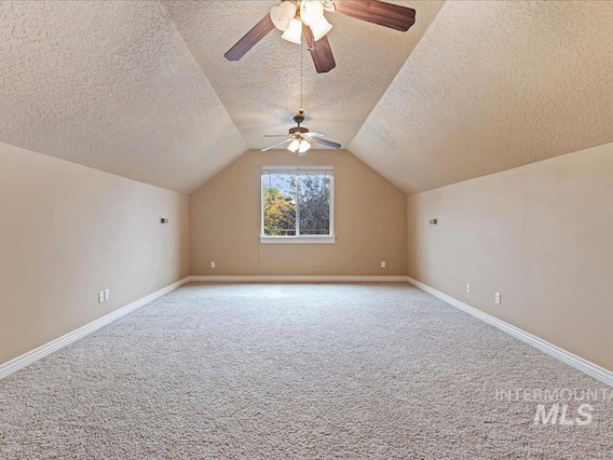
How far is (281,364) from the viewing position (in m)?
2.51

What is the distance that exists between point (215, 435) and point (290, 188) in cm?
497

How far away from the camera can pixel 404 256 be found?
6.16m

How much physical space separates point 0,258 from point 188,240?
3760 mm

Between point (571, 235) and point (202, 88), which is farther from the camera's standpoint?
point (202, 88)

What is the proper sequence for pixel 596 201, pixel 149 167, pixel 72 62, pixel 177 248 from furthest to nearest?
pixel 177 248 → pixel 149 167 → pixel 596 201 → pixel 72 62

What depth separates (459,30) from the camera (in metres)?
2.18

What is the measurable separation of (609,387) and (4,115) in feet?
14.8

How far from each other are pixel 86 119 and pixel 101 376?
207 centimetres

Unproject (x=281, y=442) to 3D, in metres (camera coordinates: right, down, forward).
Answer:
(-0.13, 1.10, 1.62)

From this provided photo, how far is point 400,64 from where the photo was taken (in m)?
2.79

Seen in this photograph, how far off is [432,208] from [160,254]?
4407mm

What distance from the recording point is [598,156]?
7.72 ft

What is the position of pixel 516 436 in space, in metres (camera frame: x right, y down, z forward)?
(1.10, 1.08, 1.68)

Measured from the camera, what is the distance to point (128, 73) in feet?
7.78

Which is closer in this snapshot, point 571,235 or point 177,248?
point 571,235

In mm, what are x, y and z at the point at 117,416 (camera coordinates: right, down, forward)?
(-1110, 1089, 1787)

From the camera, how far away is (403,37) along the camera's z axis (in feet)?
7.89

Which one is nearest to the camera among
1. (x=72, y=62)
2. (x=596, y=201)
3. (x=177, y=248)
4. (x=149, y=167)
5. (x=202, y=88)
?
(x=72, y=62)

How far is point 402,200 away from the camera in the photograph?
6175 millimetres

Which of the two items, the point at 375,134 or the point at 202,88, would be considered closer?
the point at 202,88

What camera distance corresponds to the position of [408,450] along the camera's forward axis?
5.16 feet

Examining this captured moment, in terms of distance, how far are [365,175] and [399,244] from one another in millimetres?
1502
